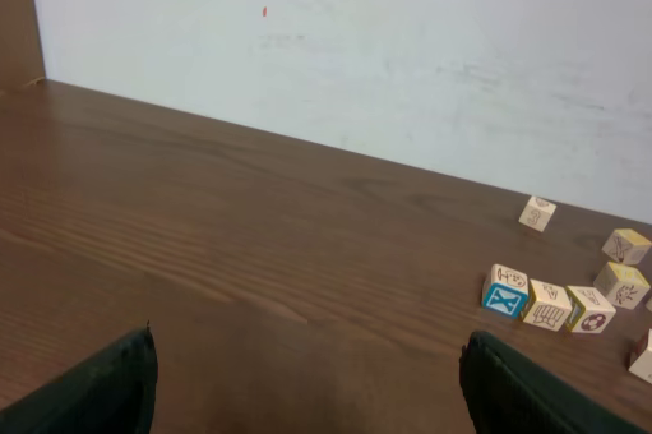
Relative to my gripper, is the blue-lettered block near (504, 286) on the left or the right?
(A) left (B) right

(B)

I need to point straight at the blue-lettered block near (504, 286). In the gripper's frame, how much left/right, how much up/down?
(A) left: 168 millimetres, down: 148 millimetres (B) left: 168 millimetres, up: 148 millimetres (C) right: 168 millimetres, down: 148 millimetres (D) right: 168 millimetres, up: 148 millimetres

(C)

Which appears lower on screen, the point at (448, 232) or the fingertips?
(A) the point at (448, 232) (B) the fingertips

(B)

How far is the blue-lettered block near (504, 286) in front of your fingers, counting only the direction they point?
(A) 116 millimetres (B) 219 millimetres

(B)

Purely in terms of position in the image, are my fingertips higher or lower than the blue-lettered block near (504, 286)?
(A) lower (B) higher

(A)

